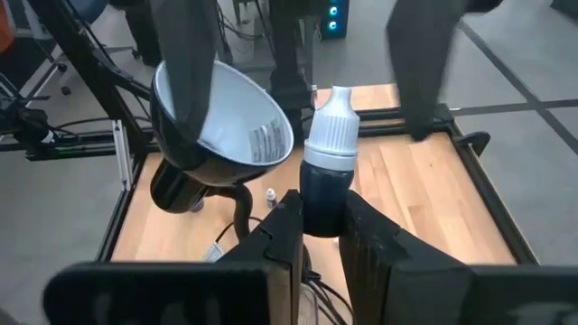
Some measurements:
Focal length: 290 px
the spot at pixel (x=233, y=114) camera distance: 30 cm
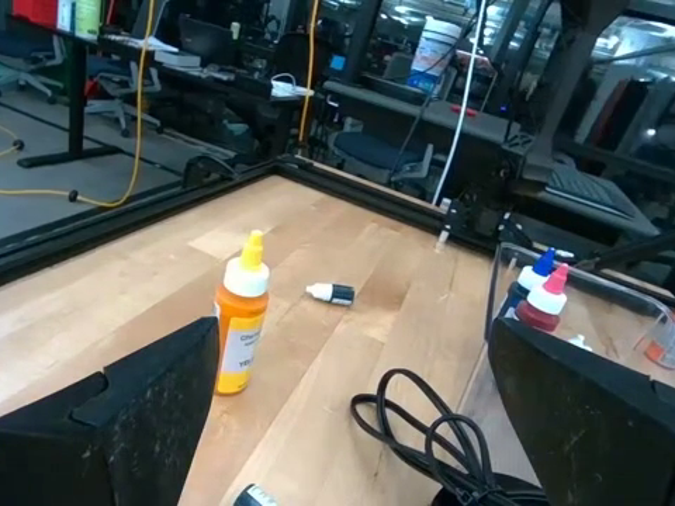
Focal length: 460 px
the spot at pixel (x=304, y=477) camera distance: 28 cm
